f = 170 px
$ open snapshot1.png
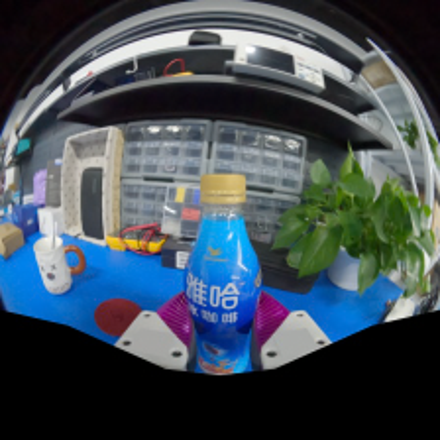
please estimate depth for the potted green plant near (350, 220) approx. 23.9 cm
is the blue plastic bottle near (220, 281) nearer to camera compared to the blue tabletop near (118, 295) yes
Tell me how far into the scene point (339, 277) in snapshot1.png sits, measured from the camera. approx. 33.9 cm
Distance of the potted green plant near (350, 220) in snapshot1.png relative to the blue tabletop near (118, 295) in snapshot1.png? approx. 44.1 cm
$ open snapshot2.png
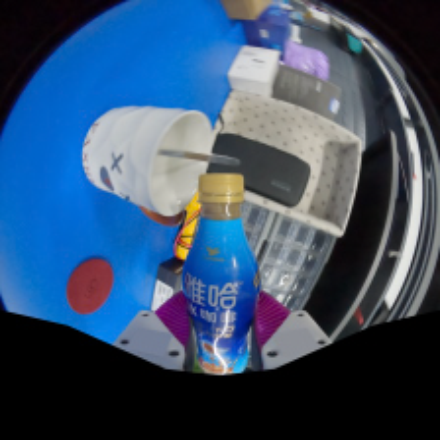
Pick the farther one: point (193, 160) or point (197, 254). point (193, 160)
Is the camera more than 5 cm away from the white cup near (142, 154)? yes
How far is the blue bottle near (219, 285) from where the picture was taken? approx. 9.2 cm
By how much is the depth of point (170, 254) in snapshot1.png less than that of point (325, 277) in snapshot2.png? 7.9 cm
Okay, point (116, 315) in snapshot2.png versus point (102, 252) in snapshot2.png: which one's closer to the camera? point (102, 252) in snapshot2.png
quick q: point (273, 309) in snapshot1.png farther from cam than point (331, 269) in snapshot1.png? no
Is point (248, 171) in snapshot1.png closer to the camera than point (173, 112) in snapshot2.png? no
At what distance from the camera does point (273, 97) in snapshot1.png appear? approx. 31.6 cm
